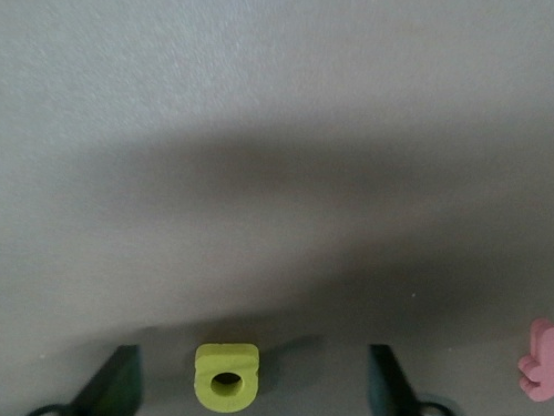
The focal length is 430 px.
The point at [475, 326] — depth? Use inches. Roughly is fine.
7 in.
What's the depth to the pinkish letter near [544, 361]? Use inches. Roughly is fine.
7 in.
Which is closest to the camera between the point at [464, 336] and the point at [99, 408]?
The point at [99, 408].
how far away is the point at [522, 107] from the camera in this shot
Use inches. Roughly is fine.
6 in.
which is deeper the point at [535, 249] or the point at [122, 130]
The point at [535, 249].
